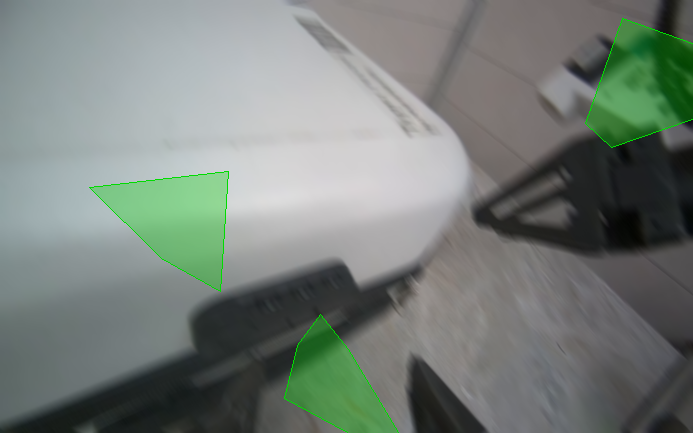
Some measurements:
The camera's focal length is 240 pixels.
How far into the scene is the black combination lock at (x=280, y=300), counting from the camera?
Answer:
Close to 11.4 cm.
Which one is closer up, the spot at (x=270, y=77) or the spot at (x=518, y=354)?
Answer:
The spot at (x=270, y=77), it seems.
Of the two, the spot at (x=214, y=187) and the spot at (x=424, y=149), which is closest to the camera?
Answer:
That's the spot at (x=214, y=187).
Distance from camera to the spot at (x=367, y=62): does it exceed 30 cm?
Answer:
No
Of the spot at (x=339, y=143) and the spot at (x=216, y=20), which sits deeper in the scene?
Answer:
It would be the spot at (x=216, y=20).
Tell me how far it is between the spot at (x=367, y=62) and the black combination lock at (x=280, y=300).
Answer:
Roughly 19.4 cm in a straight line.
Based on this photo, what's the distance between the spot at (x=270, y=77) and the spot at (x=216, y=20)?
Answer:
8.9 cm or so.
